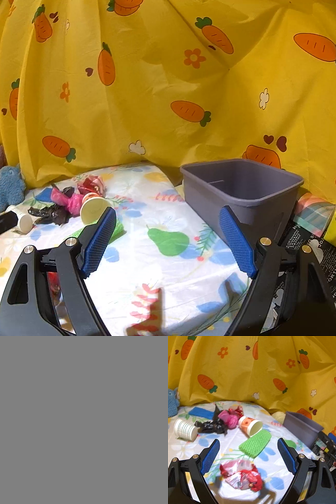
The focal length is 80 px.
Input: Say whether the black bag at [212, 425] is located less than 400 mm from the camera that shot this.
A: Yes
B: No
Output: A
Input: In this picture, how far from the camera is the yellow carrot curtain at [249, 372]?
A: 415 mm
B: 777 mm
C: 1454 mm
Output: A
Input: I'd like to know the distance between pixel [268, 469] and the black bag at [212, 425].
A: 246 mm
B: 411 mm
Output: A
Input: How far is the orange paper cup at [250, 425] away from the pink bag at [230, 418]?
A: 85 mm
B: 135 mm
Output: A
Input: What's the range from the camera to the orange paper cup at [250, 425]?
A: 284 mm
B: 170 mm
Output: A
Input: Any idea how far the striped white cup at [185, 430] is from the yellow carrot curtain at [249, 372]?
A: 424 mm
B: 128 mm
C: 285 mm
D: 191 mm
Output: A
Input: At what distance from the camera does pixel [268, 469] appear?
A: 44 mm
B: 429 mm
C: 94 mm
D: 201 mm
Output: D
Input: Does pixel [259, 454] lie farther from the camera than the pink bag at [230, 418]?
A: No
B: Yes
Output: A
